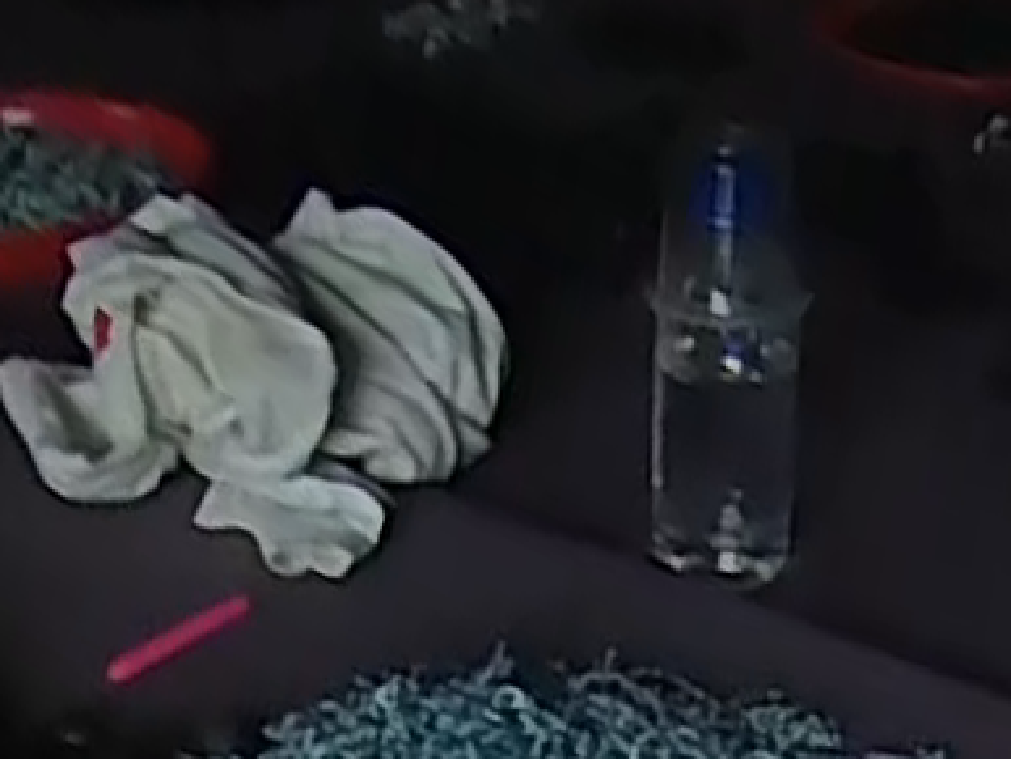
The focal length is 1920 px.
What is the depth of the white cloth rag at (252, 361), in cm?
81.5
